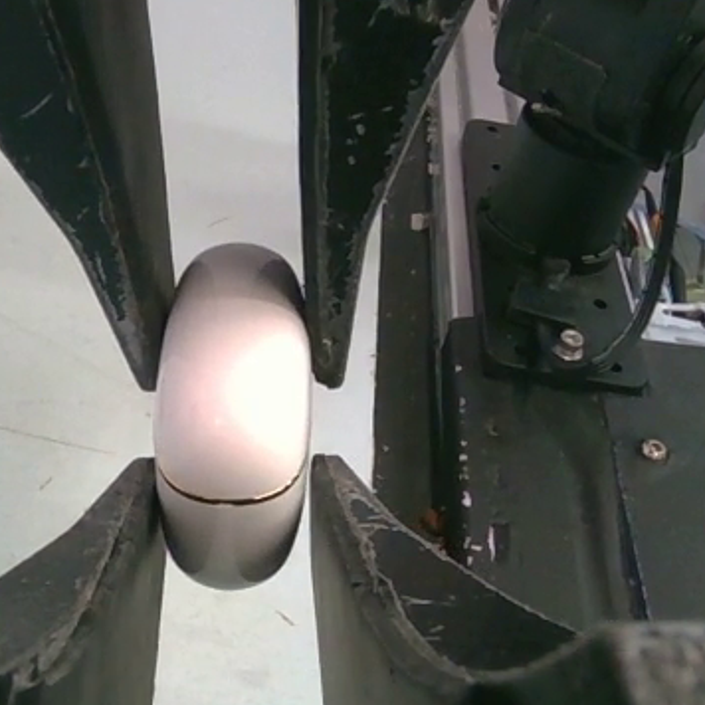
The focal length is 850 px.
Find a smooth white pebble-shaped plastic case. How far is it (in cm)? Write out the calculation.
Position in the image: (234, 377)
Edges: (231, 244), (231, 589)
Apparent size = 589 - 244 = 345 px
Actual size ~ 5.4 cm
Depth = focal length * actual size / apparent size = 850 * 5.4 / 345 = 13.3 cm
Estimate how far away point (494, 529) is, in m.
0.303
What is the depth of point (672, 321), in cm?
39.2
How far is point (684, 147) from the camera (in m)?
0.322
